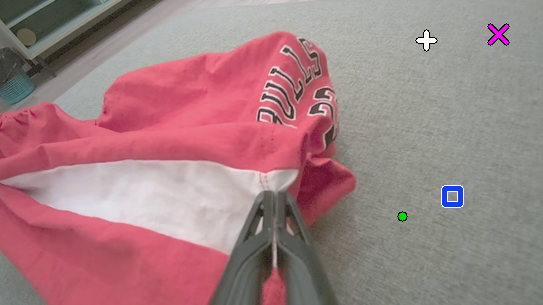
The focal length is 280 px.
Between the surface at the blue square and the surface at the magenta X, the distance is 152 millimetres.
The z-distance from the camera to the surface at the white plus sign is 215 millimetres.
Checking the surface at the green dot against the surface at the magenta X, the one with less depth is the surface at the green dot.
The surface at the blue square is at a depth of 130 millimetres.
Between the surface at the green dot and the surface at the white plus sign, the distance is 153 millimetres.
